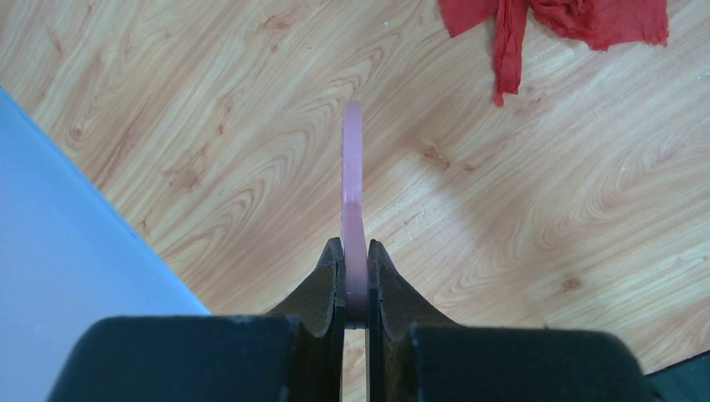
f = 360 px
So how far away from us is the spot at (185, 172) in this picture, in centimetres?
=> 38.3
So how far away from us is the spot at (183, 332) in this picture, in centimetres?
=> 3.3
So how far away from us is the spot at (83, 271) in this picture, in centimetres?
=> 40.5
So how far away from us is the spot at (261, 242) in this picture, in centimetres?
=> 38.8
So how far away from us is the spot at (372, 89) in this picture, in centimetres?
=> 31.4
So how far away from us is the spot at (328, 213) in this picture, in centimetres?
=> 35.9
